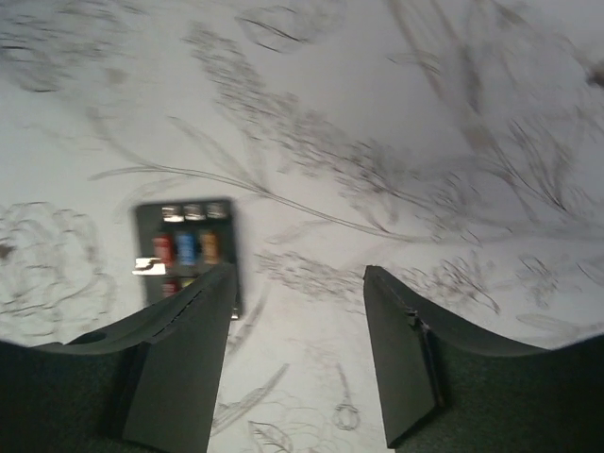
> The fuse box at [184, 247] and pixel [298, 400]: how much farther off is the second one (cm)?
Just about 4.6 centimeters.
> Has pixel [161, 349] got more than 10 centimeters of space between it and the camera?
no
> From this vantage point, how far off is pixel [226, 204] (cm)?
Somewhere near 25.1 centimeters.
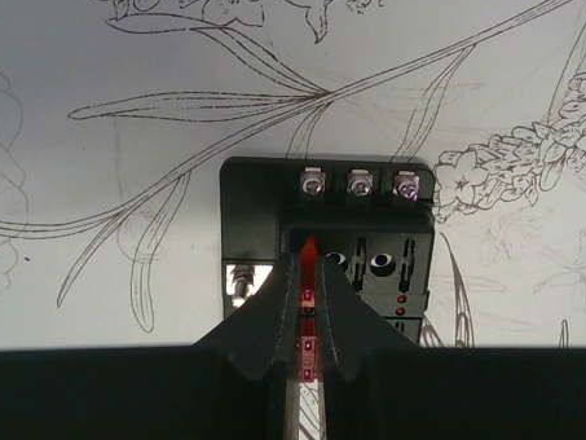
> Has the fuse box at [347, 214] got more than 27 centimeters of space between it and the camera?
no
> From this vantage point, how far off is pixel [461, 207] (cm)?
Somewhere near 17.2 centimeters.
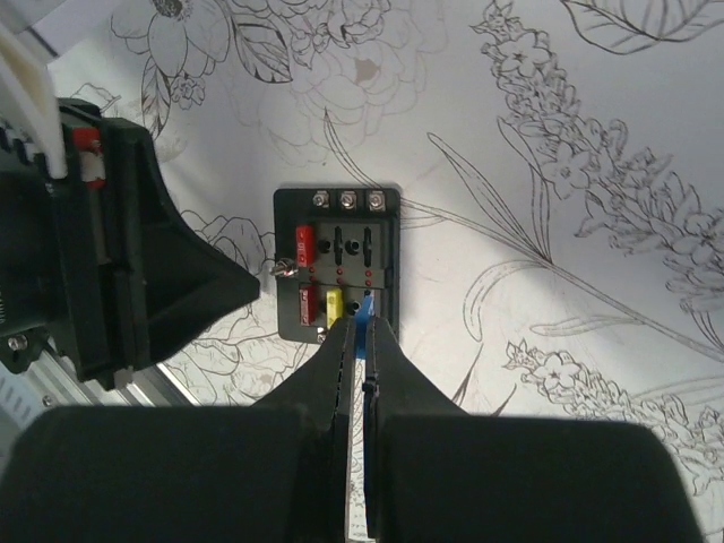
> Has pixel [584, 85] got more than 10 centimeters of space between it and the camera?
yes
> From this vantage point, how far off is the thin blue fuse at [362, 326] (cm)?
Somewhere near 13.2 centimeters.
